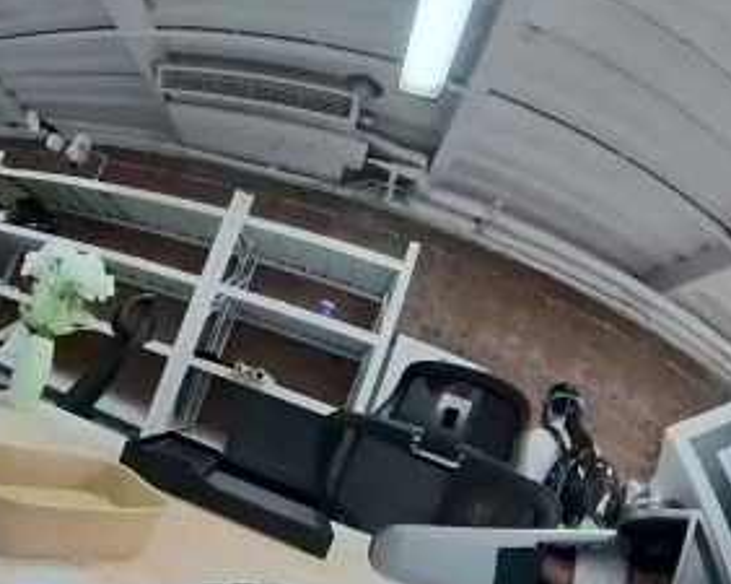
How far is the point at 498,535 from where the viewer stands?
0.433 feet

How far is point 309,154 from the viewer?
2690mm

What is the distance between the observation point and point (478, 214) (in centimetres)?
266.4

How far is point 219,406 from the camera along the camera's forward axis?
2369mm

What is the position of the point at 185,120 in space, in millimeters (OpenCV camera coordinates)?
(-1162, -1265, 2570)

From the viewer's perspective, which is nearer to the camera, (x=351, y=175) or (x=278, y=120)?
(x=278, y=120)

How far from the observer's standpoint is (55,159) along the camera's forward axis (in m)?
2.525

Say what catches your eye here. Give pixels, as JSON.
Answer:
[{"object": "container", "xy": [60, 502]}]

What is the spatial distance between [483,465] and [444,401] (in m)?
0.141

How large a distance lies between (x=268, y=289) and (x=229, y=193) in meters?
0.846

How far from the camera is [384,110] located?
2628 millimetres

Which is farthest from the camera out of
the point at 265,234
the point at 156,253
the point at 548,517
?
the point at 156,253

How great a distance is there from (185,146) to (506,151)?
7.311 feet

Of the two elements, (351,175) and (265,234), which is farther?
(351,175)

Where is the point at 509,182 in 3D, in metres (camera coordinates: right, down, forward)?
(0.998, -0.757, 2.883)

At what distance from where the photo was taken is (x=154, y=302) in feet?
3.766

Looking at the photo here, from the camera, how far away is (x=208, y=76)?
2.294 meters

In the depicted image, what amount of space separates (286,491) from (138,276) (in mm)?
2212
